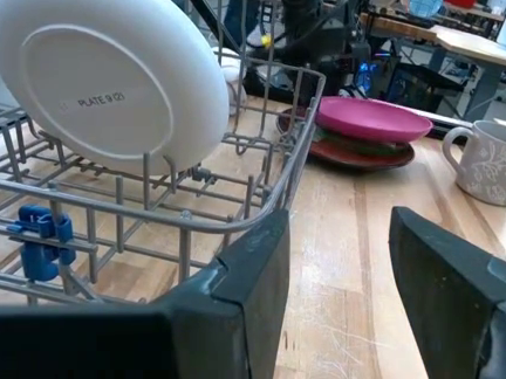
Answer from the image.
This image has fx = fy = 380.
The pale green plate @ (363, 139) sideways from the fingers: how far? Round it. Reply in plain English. The lateral offset of the pale green plate @ (363, 139) from the gripper fingertips is 3in to the right.
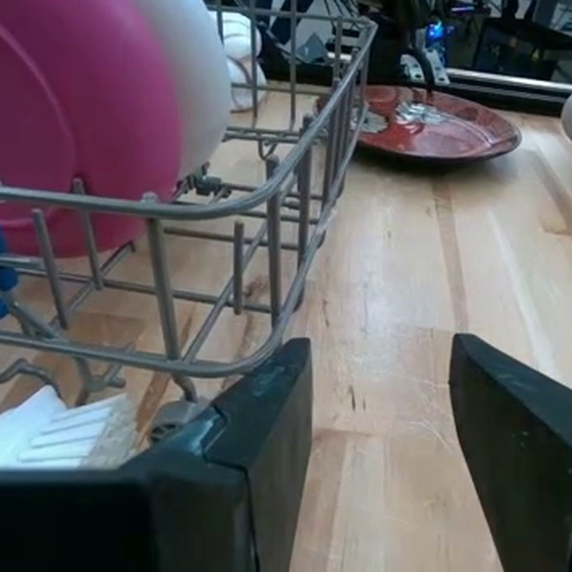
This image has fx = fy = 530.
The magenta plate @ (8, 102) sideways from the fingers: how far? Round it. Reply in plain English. The lateral offset of the magenta plate @ (8, 102) from the gripper fingertips is 5in to the left.
